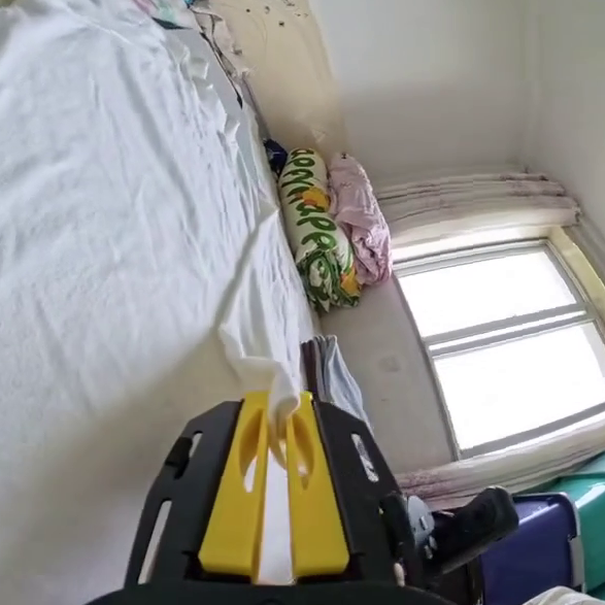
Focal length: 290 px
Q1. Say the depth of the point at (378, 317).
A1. 1926 mm.

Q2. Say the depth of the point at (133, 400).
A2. 131 mm.

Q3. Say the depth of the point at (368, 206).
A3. 1714 mm.

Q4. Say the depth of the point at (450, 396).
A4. 1756 mm.

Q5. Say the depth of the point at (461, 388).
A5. 1774 mm.

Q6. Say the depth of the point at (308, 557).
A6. 48 mm.

